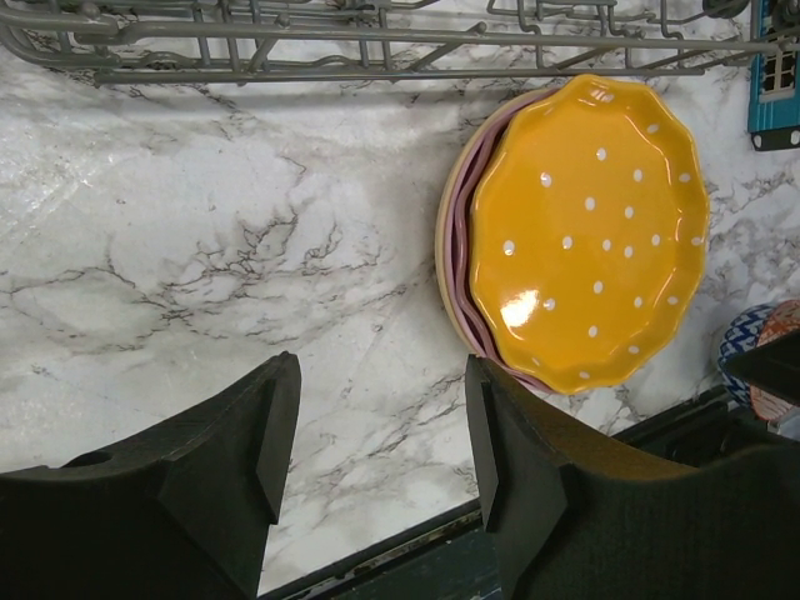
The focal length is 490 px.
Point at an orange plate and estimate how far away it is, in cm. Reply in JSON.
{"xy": [590, 206], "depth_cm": 31.5}
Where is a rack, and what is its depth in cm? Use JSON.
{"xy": [593, 25], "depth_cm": 35.4}
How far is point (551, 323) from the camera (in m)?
0.318
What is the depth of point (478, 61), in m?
0.316
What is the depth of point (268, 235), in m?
0.268
